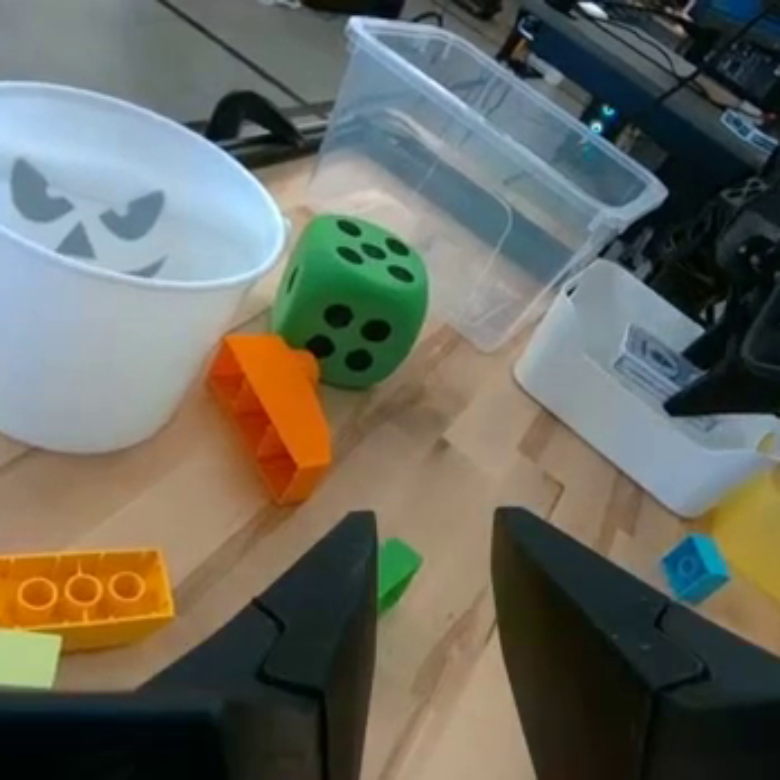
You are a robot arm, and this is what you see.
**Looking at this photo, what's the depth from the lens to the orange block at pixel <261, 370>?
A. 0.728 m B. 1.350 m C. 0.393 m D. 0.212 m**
C

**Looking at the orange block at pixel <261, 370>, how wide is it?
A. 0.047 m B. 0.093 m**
A

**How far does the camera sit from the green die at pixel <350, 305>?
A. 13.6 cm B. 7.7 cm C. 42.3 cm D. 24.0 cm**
C

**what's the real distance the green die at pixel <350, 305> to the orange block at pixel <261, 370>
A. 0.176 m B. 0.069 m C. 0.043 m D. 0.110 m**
B

